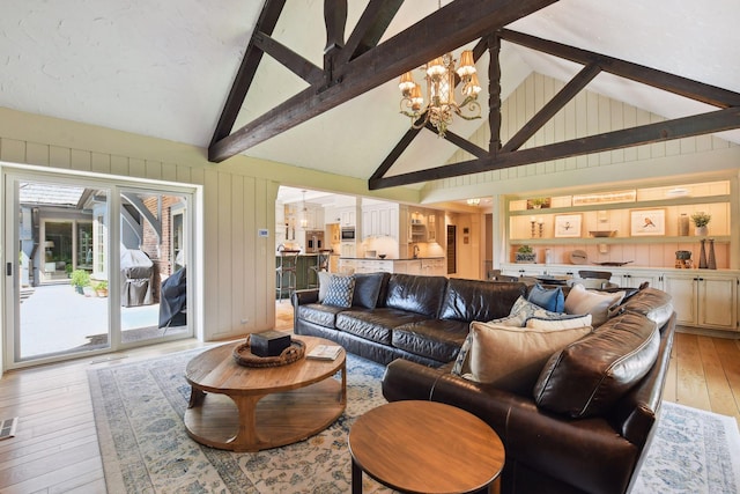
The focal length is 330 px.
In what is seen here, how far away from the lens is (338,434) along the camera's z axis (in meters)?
2.22

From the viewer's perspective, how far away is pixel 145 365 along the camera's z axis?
3.51 m

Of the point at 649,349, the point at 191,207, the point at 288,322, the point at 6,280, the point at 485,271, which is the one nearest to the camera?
the point at 649,349

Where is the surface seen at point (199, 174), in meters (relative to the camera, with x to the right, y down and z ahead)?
(-2.28, -0.97, 4.38)

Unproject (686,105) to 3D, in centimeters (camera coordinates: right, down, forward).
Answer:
(389, -173, 403)

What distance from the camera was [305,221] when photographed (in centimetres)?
1017

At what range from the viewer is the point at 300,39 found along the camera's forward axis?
12.5 feet

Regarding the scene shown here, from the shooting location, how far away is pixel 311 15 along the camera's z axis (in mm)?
3658

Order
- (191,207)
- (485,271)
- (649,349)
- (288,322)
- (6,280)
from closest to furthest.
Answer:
(649,349)
(6,280)
(191,207)
(288,322)
(485,271)

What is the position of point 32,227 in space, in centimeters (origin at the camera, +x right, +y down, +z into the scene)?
(-373, -22, 363)

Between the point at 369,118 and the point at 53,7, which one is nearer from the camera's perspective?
the point at 53,7

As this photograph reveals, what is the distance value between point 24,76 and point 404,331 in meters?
4.22

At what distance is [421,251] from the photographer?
29.2 feet

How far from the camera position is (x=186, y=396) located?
2.79m

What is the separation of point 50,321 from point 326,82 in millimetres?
4167

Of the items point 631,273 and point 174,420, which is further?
point 631,273

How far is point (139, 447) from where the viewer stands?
2.11m

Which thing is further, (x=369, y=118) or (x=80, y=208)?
(x=369, y=118)

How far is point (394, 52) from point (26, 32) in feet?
10.2

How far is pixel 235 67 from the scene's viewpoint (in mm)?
3709

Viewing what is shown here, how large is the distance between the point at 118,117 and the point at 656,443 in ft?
18.3

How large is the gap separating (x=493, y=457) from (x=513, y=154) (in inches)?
163

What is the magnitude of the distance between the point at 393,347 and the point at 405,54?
8.31 feet
